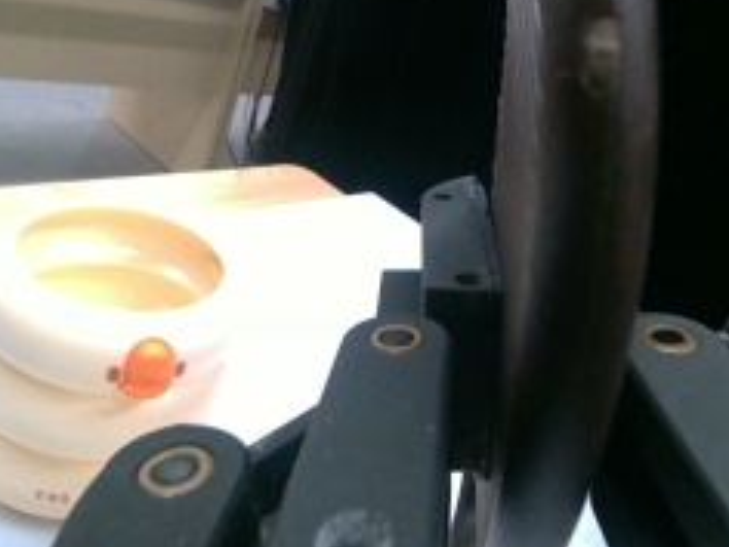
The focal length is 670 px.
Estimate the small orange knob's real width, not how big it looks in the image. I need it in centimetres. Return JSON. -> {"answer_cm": 1.8}
